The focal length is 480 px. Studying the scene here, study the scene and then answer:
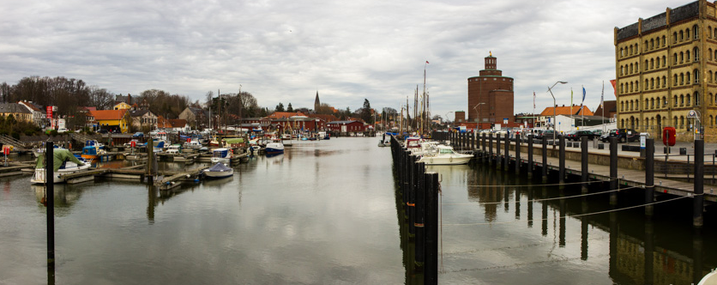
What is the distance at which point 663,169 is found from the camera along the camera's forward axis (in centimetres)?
2060

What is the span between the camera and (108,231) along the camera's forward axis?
19.0 m

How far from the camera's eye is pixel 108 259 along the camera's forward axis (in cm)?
1498

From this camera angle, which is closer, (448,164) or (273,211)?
(273,211)

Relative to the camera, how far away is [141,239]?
17717 mm

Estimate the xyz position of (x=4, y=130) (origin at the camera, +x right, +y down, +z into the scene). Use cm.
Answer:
(-4952, -171, 6915)

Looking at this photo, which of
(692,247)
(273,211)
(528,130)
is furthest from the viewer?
(528,130)

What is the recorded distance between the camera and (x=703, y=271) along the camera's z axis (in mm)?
12823

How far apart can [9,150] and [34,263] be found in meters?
56.0

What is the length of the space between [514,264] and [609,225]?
23.4ft

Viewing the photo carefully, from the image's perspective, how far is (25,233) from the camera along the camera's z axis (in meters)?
18.6

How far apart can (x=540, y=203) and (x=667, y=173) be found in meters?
5.85

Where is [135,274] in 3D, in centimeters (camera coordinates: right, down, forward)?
(-622, 368, 1356)

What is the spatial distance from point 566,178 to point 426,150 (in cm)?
2080

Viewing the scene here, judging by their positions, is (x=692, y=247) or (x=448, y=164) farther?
(x=448, y=164)

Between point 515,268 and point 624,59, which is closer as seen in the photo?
point 515,268

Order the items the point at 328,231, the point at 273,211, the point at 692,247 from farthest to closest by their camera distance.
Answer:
the point at 273,211, the point at 328,231, the point at 692,247

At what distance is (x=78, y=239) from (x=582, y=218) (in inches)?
781

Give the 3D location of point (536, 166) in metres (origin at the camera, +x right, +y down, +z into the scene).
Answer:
(13.50, 1.79, 35.83)

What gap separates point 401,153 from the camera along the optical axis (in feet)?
83.3

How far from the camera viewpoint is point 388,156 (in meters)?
64.4

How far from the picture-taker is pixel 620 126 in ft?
194

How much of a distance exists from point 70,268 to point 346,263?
7908mm
